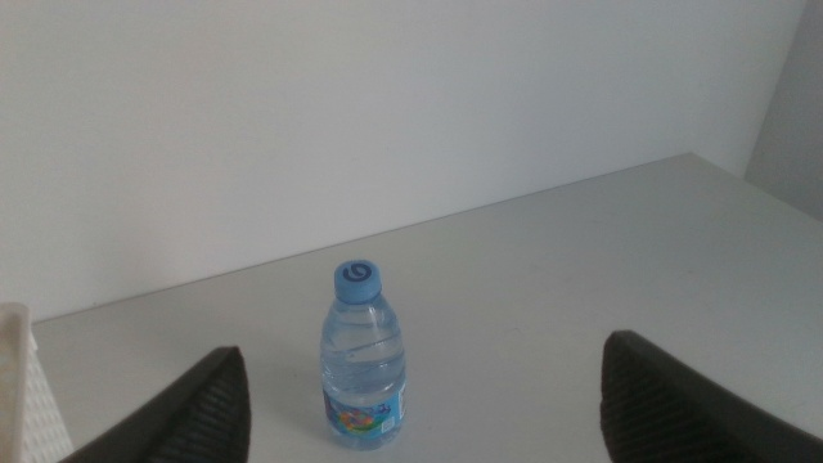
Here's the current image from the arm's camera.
Sideways move to line up with the bottle, please. I need it in metres. Positive means right.
-0.039
what depth is the bottle at
I need it in metres.
0.404
